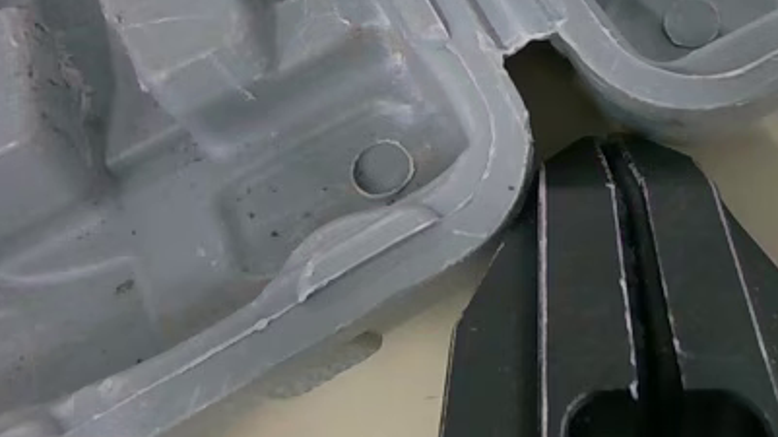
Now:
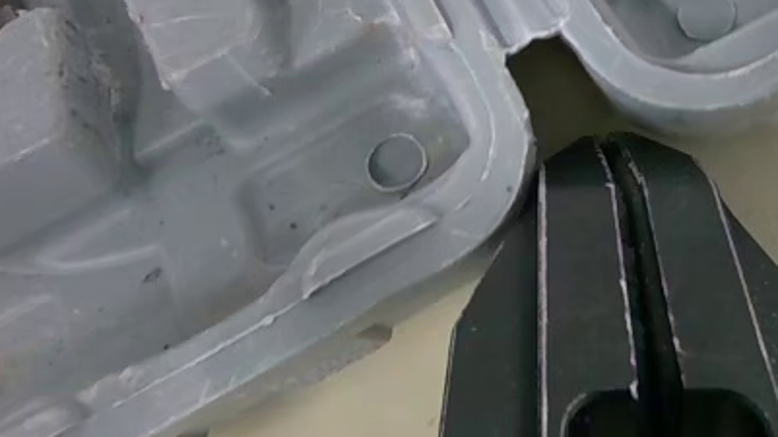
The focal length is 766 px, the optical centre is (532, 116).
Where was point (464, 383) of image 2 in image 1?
on the gripper
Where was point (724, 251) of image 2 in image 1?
on the gripper
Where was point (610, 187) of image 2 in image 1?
on the gripper
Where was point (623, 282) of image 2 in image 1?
on the gripper
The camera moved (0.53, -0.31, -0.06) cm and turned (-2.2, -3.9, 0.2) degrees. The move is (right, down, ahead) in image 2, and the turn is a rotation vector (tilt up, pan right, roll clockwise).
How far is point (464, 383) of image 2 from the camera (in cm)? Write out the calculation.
Match in image 1: it moves with the camera, so can't triangulate
Estimated depth ≈ 5.9 cm
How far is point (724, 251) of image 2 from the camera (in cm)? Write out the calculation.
Match in image 1: it moves with the camera, so can't triangulate
Estimated depth ≈ 6.8 cm
